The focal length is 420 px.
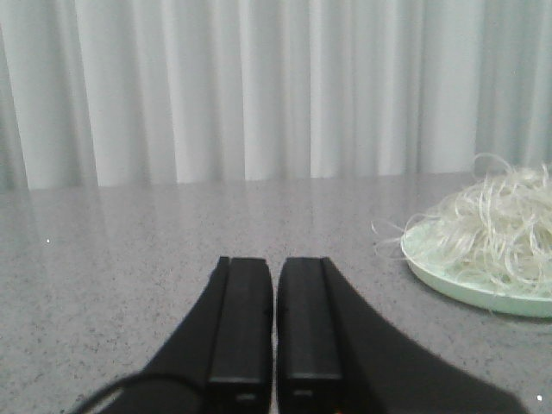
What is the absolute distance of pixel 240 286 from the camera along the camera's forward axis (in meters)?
0.100

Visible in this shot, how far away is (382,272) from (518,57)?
0.579 meters

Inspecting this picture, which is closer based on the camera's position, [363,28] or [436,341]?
[436,341]

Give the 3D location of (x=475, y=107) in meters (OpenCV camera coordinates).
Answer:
(0.358, -0.145, 0.766)

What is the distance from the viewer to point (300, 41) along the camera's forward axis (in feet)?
2.491

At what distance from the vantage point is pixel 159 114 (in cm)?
80.7

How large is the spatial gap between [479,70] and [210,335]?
803 mm

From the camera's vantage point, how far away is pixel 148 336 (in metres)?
0.320

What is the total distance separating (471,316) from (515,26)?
0.635 meters

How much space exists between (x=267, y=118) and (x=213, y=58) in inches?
5.81

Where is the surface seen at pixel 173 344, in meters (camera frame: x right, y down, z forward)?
(-0.019, 0.028, 0.077)

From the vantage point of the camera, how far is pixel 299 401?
0.251ft

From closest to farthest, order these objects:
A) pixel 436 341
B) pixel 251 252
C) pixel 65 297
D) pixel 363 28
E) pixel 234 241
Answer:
pixel 436 341 < pixel 65 297 < pixel 251 252 < pixel 234 241 < pixel 363 28

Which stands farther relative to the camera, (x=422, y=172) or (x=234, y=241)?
(x=422, y=172)

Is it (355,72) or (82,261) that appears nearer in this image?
(82,261)

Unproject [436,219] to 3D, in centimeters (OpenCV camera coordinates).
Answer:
(16.9, 3.3, 44.9)

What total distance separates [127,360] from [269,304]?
24.0 centimetres

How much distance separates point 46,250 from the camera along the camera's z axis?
0.510 meters

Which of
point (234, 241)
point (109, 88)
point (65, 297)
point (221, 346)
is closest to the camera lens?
point (221, 346)

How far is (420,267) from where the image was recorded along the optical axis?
1.191 feet

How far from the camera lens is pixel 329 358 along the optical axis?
0.080 m

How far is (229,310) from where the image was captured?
90mm

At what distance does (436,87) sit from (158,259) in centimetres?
58.8
